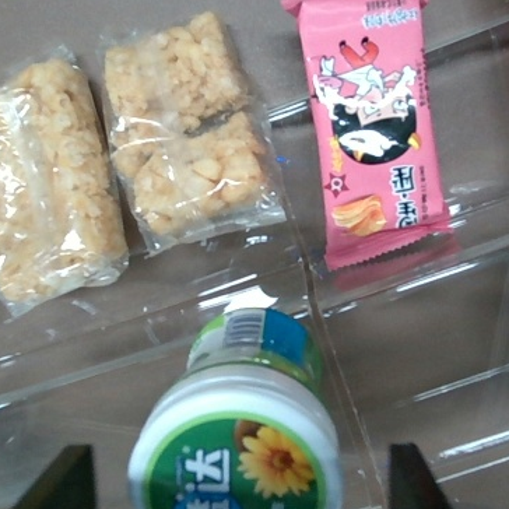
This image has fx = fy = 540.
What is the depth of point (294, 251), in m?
0.287
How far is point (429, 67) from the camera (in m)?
0.273
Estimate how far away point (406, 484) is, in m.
0.119
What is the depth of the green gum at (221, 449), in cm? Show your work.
Physical size ≈ 5.3 cm
Endpoints: (127, 467), (335, 429)
Size in pixels = √((335 - 127)² + (467 - 429)²) = 211 px
Depth = focal length · physical size / size in pixels = 540 · 5.3 / 211 = 13.6 cm
